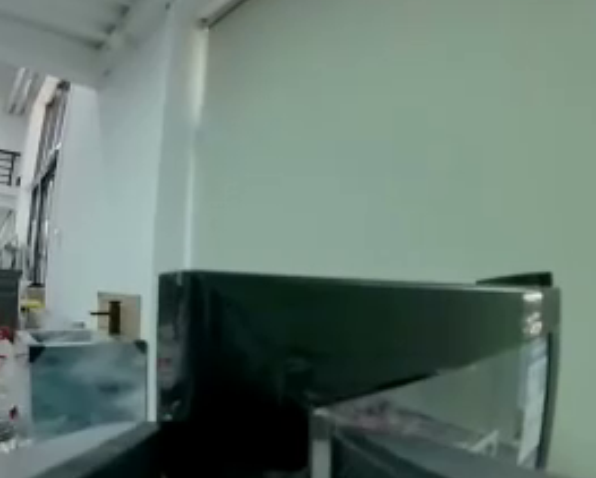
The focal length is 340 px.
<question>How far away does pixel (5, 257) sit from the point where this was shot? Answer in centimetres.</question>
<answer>Approximately 429.5 centimetres.</answer>
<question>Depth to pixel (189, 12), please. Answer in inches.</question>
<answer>Maybe 68.9 inches.</answer>
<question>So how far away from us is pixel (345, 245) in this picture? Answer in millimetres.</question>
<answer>Roughly 1111 millimetres from the viewpoint.</answer>
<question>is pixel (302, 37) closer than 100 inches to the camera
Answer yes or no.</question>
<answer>Yes</answer>
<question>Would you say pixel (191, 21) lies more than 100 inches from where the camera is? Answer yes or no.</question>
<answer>No</answer>
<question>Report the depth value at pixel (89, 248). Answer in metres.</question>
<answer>Close to 2.066 metres.</answer>
